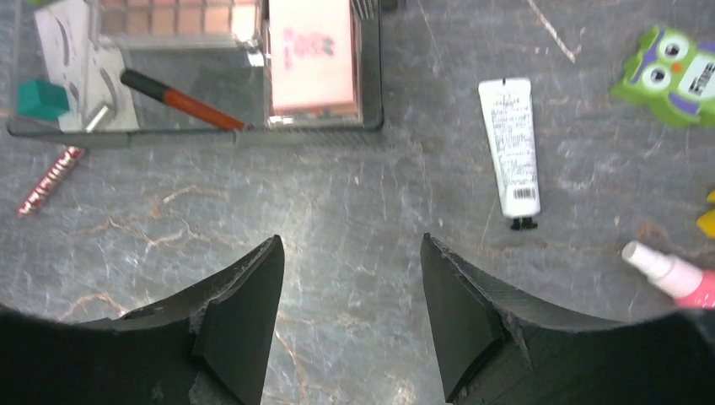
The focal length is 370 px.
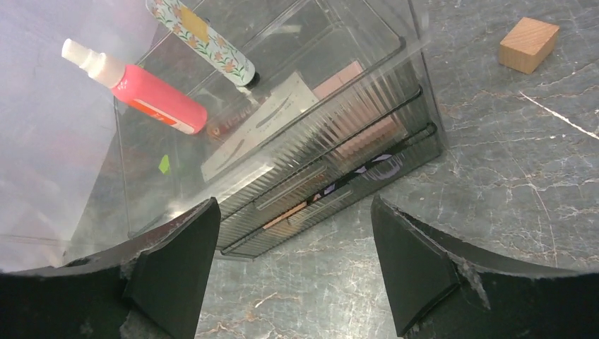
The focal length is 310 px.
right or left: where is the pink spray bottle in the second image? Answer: left
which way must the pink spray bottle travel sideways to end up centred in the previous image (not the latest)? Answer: left
